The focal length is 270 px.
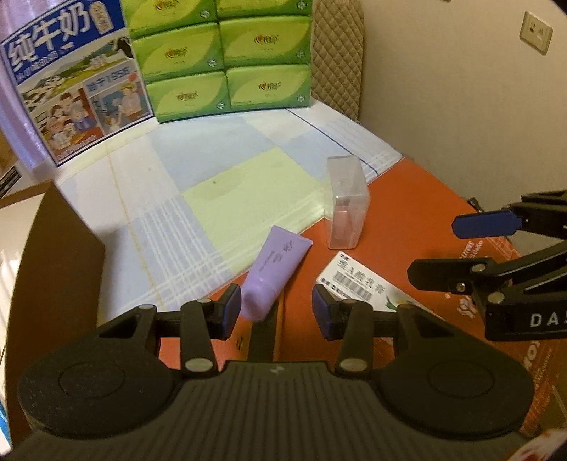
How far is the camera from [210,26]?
278 mm

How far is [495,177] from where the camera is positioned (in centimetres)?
59.5

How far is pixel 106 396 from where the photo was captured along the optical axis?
41mm

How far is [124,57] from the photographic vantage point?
1.016 feet

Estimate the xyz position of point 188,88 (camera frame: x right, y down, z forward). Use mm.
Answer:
(-139, -212, 359)

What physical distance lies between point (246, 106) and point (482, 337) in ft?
1.51

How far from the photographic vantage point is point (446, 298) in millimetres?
226

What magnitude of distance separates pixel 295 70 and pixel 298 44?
4.5cm

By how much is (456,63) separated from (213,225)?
0.76 meters

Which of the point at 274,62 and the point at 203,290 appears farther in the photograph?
the point at 274,62

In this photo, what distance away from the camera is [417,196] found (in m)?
0.31

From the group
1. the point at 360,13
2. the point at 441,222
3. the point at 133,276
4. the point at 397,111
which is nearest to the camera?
the point at 133,276

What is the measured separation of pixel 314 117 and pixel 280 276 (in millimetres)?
291

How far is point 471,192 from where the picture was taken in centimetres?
69.7

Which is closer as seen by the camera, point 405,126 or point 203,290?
point 203,290

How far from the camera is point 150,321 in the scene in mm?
80

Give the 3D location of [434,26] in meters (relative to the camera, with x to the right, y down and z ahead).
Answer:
(0.444, -0.554, 0.482)

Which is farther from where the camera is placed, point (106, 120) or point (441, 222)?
point (106, 120)

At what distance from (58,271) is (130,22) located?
1.079 feet

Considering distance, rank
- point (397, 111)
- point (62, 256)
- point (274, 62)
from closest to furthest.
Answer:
point (62, 256)
point (274, 62)
point (397, 111)

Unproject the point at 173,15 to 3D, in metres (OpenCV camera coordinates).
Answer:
(-0.140, -0.282, 0.251)

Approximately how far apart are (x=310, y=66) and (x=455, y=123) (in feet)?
1.85

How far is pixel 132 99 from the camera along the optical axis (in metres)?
0.37
